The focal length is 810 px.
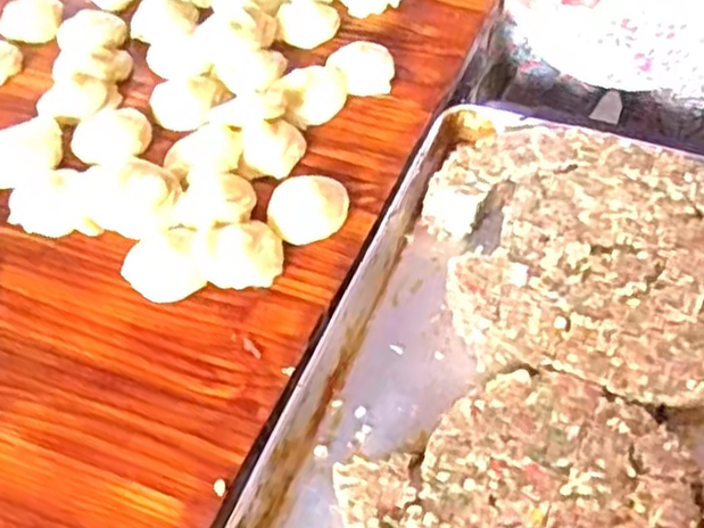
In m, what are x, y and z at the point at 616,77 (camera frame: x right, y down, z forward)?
(0.314, -0.221, 0.953)

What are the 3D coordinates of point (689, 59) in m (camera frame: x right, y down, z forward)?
(0.387, -0.234, 0.917)

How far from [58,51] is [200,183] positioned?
1.066ft

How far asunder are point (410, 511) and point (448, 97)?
0.521 metres

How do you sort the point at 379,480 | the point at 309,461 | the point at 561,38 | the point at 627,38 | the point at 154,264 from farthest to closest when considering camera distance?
the point at 561,38 > the point at 627,38 > the point at 154,264 > the point at 309,461 > the point at 379,480

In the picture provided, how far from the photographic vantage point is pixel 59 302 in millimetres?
773

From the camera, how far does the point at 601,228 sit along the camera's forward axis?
0.776m

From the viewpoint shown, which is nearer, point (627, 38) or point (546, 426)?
point (546, 426)

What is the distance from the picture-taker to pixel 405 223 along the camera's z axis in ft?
2.790

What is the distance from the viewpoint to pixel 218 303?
2.504 feet

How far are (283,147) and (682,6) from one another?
1.476ft

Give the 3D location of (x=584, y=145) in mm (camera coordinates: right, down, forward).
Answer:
(245, -125, 848)

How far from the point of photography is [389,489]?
61.4cm

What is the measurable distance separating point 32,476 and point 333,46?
0.628 meters

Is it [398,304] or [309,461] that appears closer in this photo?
[309,461]

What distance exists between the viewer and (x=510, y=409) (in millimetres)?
654

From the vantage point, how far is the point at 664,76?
93.6cm

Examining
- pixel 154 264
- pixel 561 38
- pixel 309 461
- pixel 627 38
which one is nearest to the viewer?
pixel 309 461

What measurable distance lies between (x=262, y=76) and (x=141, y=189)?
0.780 ft

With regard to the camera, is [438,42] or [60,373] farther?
[438,42]

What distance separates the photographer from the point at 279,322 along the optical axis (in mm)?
745

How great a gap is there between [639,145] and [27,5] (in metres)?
0.777

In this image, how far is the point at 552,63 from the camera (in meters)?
1.050
